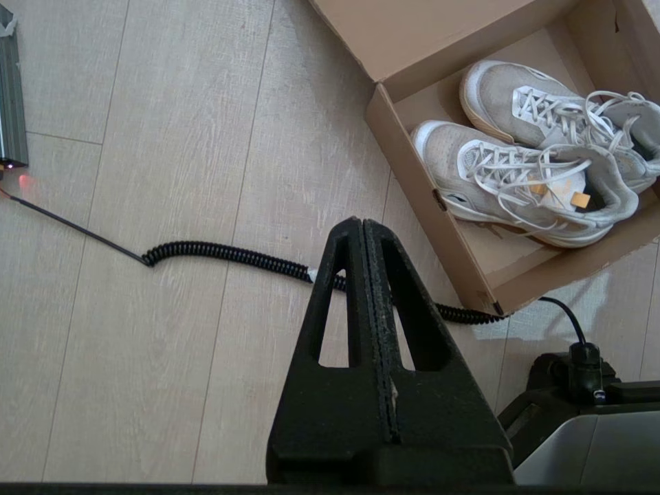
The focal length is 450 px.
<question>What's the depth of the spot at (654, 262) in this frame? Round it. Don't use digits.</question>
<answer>Twenty-six inches</answer>
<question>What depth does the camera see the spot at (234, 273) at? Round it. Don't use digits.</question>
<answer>Twenty-five inches</answer>
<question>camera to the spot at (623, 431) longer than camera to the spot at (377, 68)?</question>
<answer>No</answer>
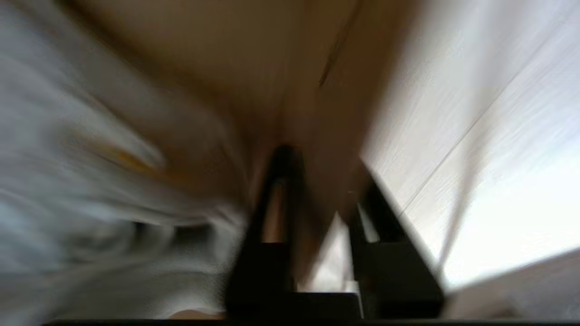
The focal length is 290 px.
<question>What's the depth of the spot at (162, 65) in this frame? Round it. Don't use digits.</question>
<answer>Six inches</answer>
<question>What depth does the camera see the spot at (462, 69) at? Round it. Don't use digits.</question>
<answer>Seven inches</answer>
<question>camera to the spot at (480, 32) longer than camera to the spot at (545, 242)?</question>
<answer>No</answer>
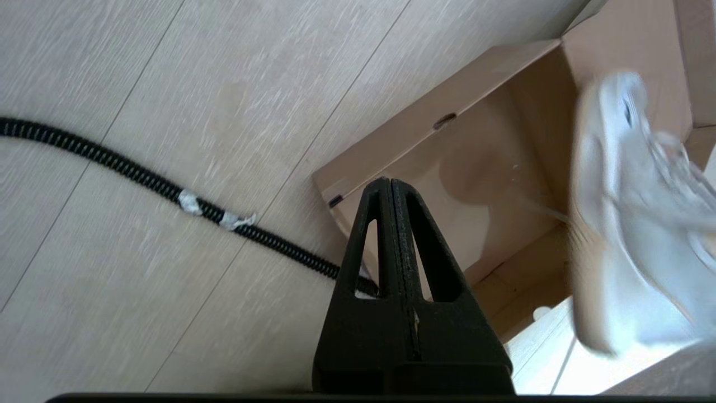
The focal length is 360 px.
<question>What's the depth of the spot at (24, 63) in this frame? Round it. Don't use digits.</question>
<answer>Fifteen inches</answer>
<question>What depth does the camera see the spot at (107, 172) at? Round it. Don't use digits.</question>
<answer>Seventeen inches</answer>
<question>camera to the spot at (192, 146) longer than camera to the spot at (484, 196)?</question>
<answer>No</answer>
